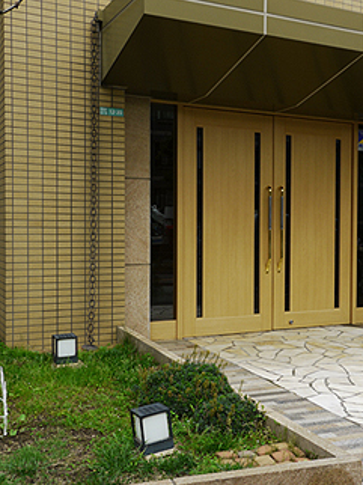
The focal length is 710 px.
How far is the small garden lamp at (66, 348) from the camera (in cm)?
509.6
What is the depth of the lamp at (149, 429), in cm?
340.8
